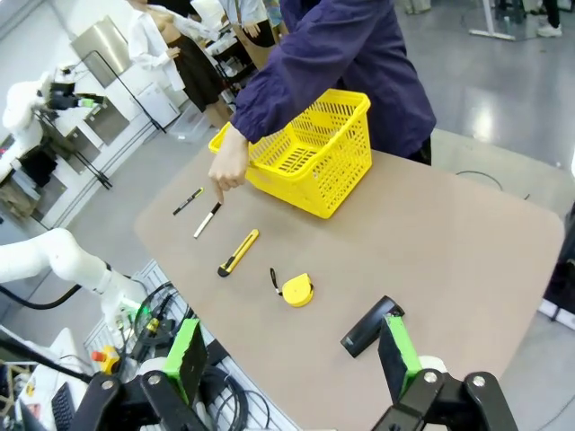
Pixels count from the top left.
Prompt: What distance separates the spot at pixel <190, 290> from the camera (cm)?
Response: 92.2 cm

